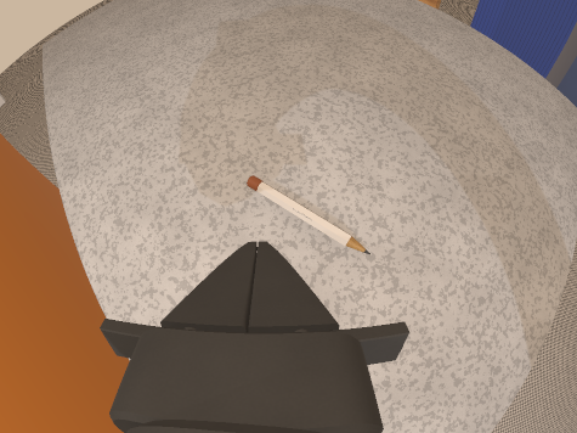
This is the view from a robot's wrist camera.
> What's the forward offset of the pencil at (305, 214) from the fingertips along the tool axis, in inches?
2.7
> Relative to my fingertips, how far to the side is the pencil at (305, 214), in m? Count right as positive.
+0.033
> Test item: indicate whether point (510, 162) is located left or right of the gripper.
right
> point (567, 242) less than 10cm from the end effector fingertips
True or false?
false
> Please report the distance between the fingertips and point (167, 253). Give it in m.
0.109
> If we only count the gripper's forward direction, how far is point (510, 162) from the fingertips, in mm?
110
